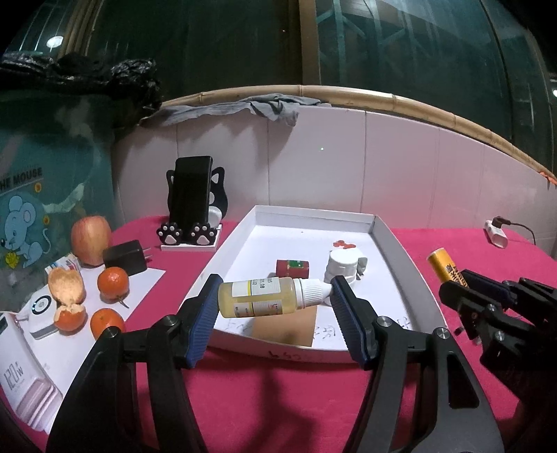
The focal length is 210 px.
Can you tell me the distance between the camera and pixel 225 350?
17.3 centimetres

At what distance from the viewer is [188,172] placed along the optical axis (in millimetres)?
364

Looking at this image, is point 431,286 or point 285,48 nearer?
point 431,286

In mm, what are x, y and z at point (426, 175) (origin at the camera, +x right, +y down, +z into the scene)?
(345, -119, 390)

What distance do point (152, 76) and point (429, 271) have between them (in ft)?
2.18

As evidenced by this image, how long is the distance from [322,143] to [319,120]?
0.153ft

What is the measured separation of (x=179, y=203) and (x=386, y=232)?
1.210 feet

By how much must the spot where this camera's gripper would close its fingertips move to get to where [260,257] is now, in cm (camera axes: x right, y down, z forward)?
(-2.3, 1.0, 19.7)

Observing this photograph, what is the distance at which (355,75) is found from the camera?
1.620ft

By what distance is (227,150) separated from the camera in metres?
0.40

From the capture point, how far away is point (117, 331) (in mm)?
62

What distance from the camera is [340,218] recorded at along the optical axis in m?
0.41

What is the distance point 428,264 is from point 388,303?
0.479 feet

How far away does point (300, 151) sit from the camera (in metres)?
0.40

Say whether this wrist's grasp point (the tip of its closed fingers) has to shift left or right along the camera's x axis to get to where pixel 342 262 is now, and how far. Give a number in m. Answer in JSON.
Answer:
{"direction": "right", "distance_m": 0.067}

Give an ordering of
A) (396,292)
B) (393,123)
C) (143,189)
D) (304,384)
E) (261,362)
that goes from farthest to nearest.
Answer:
1. (143,189)
2. (393,123)
3. (396,292)
4. (261,362)
5. (304,384)

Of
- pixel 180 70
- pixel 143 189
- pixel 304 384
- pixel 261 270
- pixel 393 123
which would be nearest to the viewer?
pixel 304 384

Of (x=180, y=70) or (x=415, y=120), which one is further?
(x=180, y=70)

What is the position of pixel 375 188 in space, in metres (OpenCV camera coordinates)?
(0.209, -0.083, 0.413)

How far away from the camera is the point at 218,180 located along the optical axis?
1.274ft

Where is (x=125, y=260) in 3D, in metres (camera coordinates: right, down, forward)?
(-0.215, 0.046, 0.250)

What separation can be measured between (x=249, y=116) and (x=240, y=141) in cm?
5.3

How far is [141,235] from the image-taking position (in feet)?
1.25

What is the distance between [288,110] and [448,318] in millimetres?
411

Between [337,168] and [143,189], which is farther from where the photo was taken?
[143,189]

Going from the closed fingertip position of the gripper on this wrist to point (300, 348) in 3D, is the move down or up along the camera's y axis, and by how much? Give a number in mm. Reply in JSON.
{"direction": "down", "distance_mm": 55}

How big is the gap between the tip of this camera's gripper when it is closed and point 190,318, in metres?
0.06
